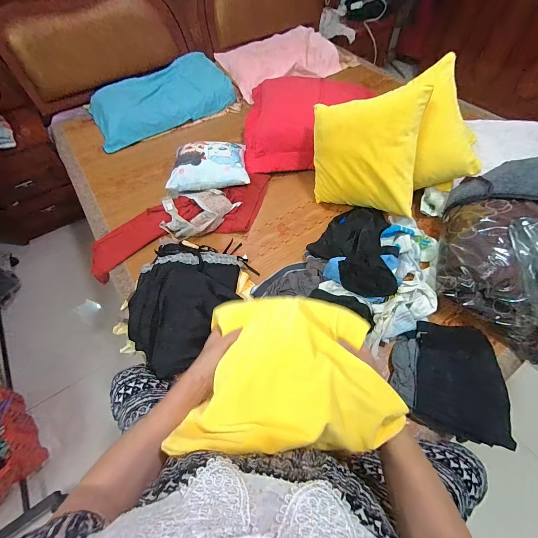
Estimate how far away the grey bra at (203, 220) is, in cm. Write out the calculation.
Edges: (168, 214), (241, 203)
Real size ≈ 25.7 cm
Size in the image = √((241 - 168)² + (214 - 203)²) = 74 px
Focal length ≈ 270 px
Distance from the camera = focal length · real size / size in the image = 270 · 25.7 / 74 = 93.8 cm
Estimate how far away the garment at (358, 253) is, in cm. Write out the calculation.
Edges: (306, 251), (398, 251)
Real size ≈ 27.9 cm
Size in the image = 398 - 306 = 92 px
Distance from the camera = focal length · real size / size in the image = 270 · 27.9 / 92 = 81.9 cm
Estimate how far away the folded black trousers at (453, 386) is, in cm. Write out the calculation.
Edges: (461, 326), (461, 442)
Real size ≈ 27.2 cm
Size in the image = 442 - 326 = 116 px
Distance from the camera = focal length · real size / size in the image = 270 · 27.2 / 116 = 63.3 cm
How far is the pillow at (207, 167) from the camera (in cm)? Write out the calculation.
Edges: (165, 186), (249, 177)
Real size ≈ 32.3 cm
Size in the image = √((249 - 165)² + (186 - 177)²) = 84 px
Distance from the camera = focal length · real size / size in the image = 270 · 32.3 / 84 = 103.8 cm
